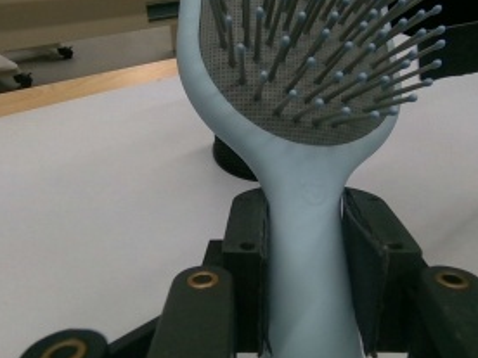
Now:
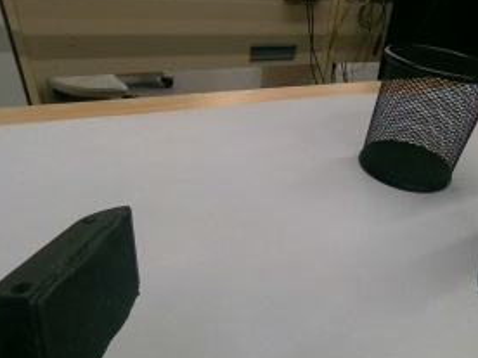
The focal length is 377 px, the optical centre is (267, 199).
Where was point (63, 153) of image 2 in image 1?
out of view
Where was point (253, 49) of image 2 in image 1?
[150, 8]
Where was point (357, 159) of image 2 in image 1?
[211, 151]
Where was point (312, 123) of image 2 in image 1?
[169, 110]
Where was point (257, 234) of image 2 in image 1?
[73, 271]
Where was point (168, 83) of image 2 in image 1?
[67, 54]
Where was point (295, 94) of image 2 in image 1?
[164, 70]
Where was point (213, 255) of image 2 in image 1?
[13, 311]
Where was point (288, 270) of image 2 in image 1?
[102, 314]
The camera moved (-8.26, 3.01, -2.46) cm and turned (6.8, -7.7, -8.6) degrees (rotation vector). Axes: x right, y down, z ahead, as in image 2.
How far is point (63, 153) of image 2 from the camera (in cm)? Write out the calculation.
Match in image 1: out of view, so can't triangulate
Estimated depth ~ 30.8 cm
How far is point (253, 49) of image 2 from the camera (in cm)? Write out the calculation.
Match in image 1: (150, 8)
Lens distortion: small
Without the rotation = (150, 8) rotated by (-6.8, 7.7, 8.6) degrees = (232, 55)
Shift in x = 232 - 253 = -21 px
Pixels from centre = 232 - 267 = -35 px
Depth = (focal length * move right - pixels from centre * move ahead) / shift = (377 * (-8.26) - (-35) * (-2.46)) / (-21) = (-3114.02 - 86.1) / (-21) = -3200.12 / (-21) = 152.4 cm
